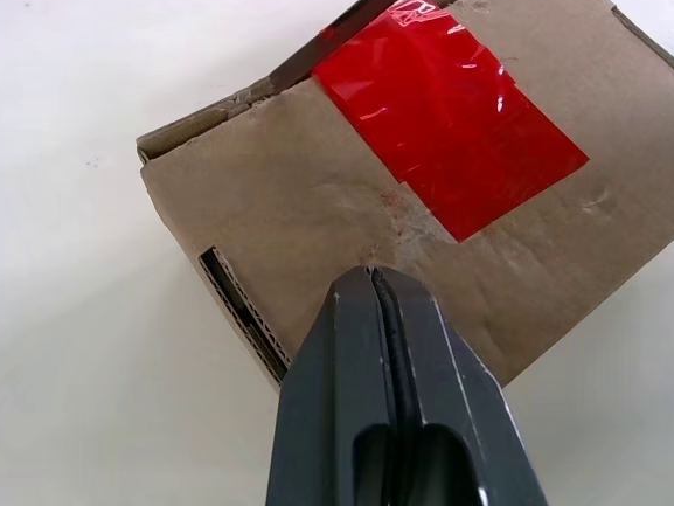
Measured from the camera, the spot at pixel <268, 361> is four inches away.
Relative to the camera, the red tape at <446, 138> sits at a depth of five inches.
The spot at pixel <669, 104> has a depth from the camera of five inches.
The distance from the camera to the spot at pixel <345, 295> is three inches.
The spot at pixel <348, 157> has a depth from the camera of four inches.
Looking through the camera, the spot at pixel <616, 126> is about five inches away.
